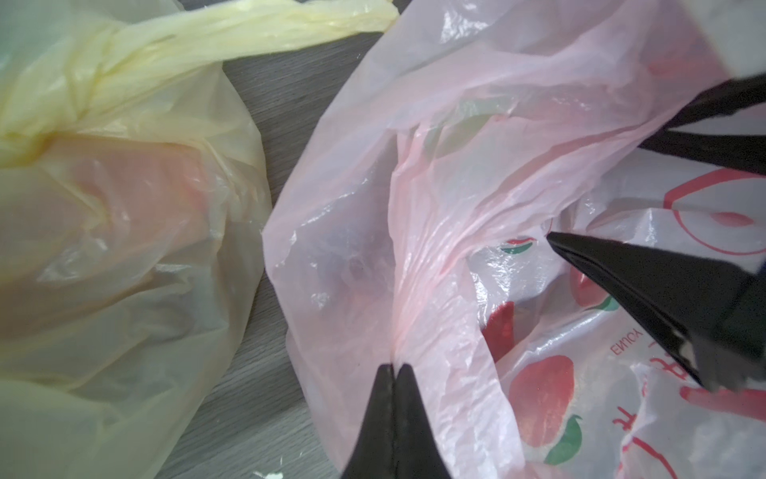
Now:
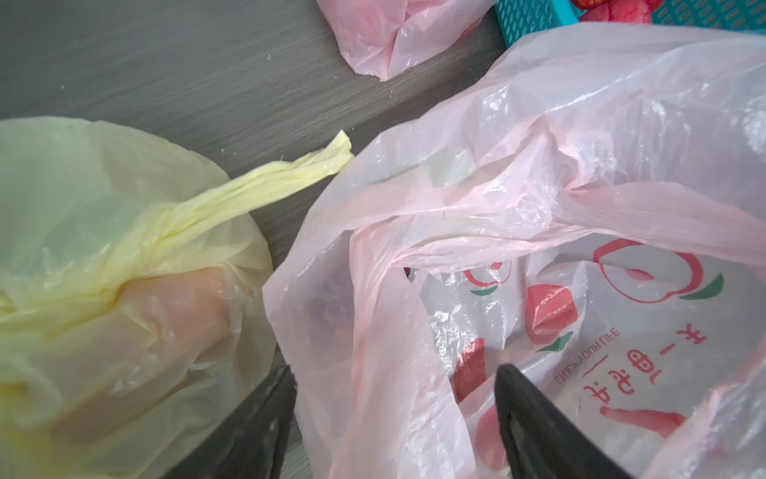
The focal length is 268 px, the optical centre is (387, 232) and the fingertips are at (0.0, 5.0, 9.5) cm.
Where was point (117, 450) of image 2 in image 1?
[51, 352]
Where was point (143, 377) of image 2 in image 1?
[86, 268]
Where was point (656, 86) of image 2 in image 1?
out of view
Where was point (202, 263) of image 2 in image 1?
[170, 134]
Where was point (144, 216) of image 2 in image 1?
[68, 24]
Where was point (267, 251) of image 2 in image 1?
[260, 147]
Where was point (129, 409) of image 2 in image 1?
[68, 306]
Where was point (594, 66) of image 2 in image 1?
out of view
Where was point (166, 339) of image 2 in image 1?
[118, 223]
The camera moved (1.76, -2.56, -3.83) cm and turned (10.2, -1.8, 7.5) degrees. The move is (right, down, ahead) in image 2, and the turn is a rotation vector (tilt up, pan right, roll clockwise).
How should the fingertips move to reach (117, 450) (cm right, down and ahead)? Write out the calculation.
In image 1: (51, 352)
Lens distortion: small
Without the rotation = (51, 352) rotated by (-10.2, 1.8, -7.5) degrees = (57, 457)
Shift in x = 57 - 117 = -60 px
Pixels from centre = 57 - 387 = -330 px
Depth = (focal length * move right - pixels from centre * move ahead) / shift = (268 * 1.76 - (-330) * (-3.83)) / (-60) = (471.68 - 1263.9) / (-60) = -792.22 / (-60) = 13.2 cm
Right of the camera ≈ -13.3 cm
Down from the camera ≈ 10.1 cm
Offset = (right, down, depth) - fingertips = (-13.3, 10.1, 13.2) - (0.0, 5.0, 9.5) = (-13.3, 5.1, 3.7) cm
Is that point where the fingertips would close? no
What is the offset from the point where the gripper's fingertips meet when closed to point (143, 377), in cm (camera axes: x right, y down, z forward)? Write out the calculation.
In image 1: (86, 268)
Lens distortion: small
Without the rotation = (86, 268) rotated by (-10.2, 1.8, -7.5) degrees = (99, 356)
Shift in x = 99 - 143 = -44 px
Pixels from centre = 99 - 387 = -288 px
Depth = (focal length * move right - pixels from centre * move ahead) / shift = (268 * 1.76 - (-288) * (-3.83)) / (-44) = (471.68 - 1103.04) / (-44) = -631.36 / (-44) = 14.3 cm
Right of the camera ≈ -13.1 cm
Down from the camera ≈ 7.3 cm
Offset = (right, down, depth) - fingertips = (-13.1, 7.3, 14.3) - (0.0, 5.0, 9.5) = (-13.1, 2.3, 4.8) cm
Is that point where the fingertips would close? no
